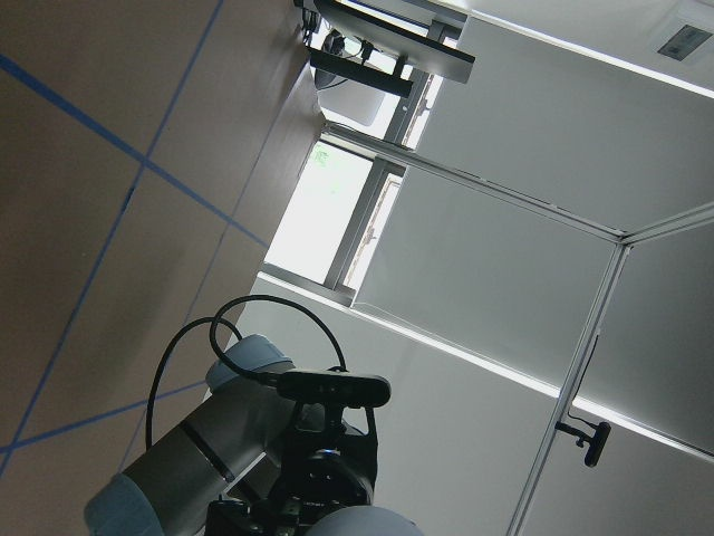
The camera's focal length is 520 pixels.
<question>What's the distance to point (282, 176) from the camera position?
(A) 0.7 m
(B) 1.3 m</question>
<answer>(B) 1.3 m</answer>
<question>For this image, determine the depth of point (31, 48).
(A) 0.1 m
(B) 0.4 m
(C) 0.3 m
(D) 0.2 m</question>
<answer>(B) 0.4 m</answer>
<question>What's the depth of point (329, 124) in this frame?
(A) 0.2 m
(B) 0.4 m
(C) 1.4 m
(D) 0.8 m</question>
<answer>(C) 1.4 m</answer>
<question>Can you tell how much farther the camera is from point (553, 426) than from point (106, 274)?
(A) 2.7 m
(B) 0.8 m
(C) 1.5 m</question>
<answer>(B) 0.8 m</answer>
